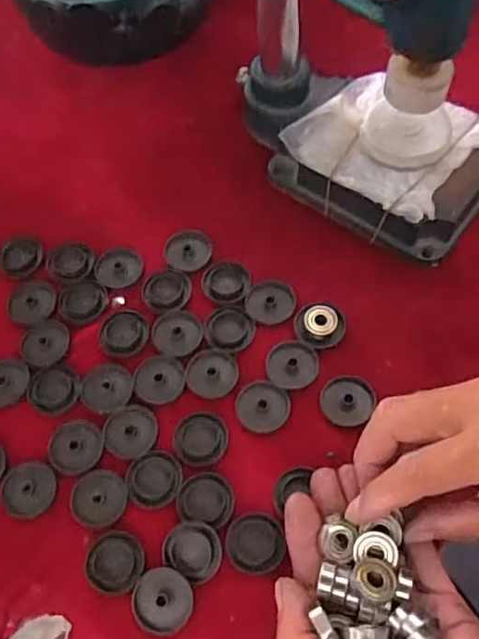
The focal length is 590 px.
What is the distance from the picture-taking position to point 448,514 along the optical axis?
28.3 cm

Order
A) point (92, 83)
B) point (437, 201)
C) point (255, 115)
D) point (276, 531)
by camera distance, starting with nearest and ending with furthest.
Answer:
point (276, 531) < point (437, 201) < point (255, 115) < point (92, 83)

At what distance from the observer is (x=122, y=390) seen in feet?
1.228

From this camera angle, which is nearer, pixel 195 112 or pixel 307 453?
pixel 307 453

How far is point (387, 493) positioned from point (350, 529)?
37 millimetres

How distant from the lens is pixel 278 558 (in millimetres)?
321

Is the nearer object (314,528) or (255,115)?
(314,528)

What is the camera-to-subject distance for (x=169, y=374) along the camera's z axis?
1.241ft

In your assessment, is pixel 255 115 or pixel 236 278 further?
pixel 255 115

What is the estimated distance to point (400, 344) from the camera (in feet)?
1.266

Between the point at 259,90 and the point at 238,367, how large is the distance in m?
0.212

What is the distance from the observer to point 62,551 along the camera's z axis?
13.14 inches

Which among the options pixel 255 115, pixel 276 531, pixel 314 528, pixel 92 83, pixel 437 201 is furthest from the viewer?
pixel 92 83

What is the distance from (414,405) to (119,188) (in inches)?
11.38

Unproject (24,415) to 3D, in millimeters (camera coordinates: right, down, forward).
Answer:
(-135, 61, 371)

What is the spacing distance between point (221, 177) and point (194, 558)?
27.5 centimetres

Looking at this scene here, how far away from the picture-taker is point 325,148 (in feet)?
1.375

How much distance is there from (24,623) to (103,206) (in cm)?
29.1

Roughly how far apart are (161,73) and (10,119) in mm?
128

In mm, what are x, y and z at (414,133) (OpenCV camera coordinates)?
(117, -123, 402)

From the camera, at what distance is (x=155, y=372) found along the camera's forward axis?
37.9 cm

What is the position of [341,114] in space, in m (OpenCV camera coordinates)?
(0.072, -0.144, 0.426)

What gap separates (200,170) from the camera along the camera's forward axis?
46.0 centimetres
